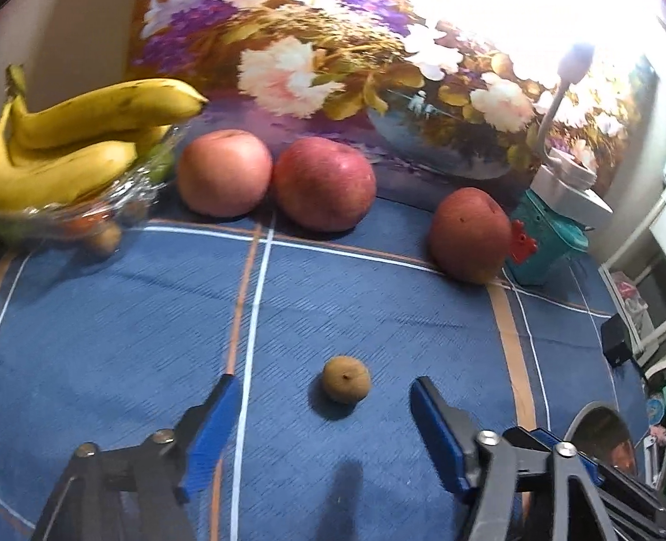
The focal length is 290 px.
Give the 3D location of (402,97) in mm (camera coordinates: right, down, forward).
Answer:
(62, -154, 219)

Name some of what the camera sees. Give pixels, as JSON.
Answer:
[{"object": "clear plastic tray", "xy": [68, 214]}]

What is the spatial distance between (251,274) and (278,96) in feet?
0.510

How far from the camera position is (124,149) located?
0.468ft

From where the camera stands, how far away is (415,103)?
22.2 cm

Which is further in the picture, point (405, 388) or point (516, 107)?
point (516, 107)

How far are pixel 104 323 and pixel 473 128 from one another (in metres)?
0.340

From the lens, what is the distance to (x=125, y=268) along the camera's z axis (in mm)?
160

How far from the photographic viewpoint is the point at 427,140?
24.7cm

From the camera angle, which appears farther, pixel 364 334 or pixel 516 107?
pixel 516 107

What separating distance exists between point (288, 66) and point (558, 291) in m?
0.393

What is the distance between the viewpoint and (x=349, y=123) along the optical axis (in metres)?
0.235

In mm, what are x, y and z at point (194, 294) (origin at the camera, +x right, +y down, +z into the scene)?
(-85, 13, 164)

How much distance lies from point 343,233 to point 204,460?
0.194 meters

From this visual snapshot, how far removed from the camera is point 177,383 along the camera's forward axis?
12.9 cm

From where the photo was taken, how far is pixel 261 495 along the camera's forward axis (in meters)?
0.105

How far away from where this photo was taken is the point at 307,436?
0.432ft

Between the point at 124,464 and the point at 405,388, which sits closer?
the point at 124,464
